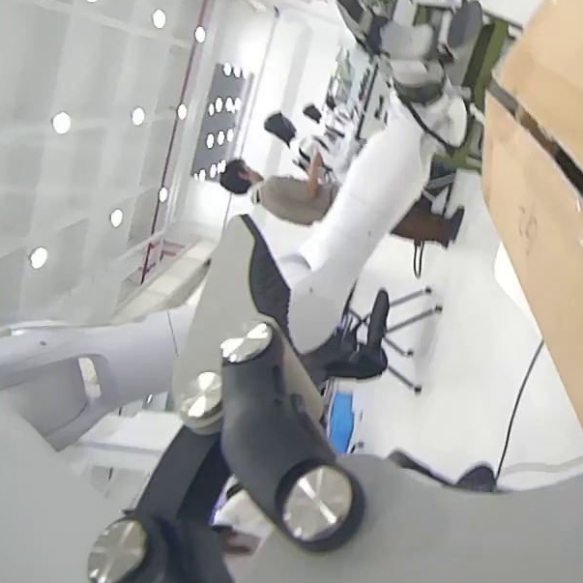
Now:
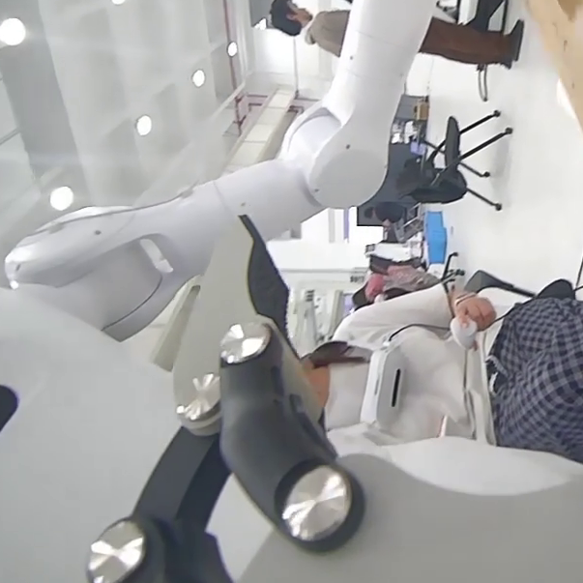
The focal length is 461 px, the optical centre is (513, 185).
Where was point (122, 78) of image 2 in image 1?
[33, 206]
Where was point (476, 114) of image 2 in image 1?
[407, 289]
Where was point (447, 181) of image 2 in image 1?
[367, 356]
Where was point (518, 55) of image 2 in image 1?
[456, 237]
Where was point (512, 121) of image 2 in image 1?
[443, 299]
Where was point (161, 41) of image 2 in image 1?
[90, 176]
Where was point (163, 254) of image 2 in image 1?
[97, 377]
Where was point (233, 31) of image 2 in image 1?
[169, 178]
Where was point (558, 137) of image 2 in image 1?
[486, 317]
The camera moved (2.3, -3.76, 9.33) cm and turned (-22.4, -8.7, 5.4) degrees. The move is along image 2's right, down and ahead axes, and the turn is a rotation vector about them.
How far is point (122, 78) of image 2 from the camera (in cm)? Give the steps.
Same point in image 1: (33, 206)
Lens distortion: too large to triangulate
Estimated depth ≈ 472.5 cm
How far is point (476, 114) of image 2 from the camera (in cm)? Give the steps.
Same point in image 1: (407, 289)
Lens distortion: small
Corrected for the turn = (407, 289) rotated by (22.4, 8.7, -5.4) degrees = (482, 112)
Disparity in x = 482 − 476 = 6 px, too small to triangulate
Estimated depth ≈ 387.8 cm
